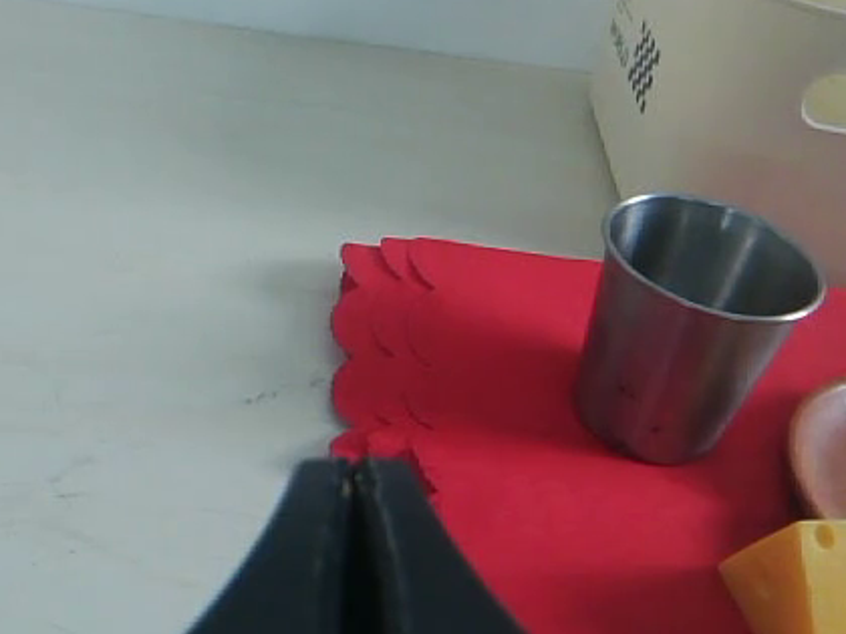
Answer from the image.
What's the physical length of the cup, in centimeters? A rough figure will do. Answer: Roughly 10 cm at its longest.
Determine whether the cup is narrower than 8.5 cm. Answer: yes
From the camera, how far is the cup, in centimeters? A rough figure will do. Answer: 32 cm, roughly.
